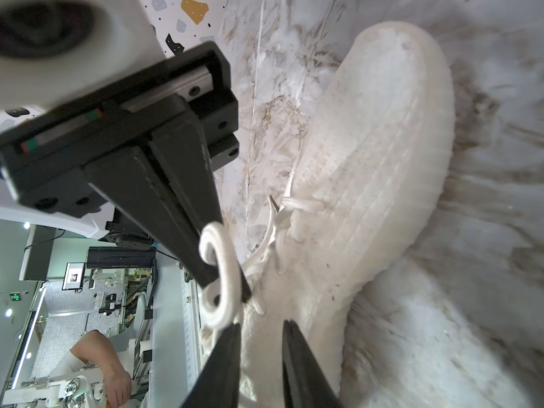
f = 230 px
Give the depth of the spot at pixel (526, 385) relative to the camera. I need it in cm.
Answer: About 9 centimeters
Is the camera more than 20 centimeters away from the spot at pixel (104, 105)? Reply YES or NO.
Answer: NO
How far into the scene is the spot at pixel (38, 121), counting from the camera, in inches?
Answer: About 3 inches
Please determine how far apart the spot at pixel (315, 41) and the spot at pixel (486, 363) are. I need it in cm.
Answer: About 23 centimeters
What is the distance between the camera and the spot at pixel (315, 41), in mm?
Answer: About 203 millimeters
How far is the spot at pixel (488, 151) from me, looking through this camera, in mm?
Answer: About 100 millimeters
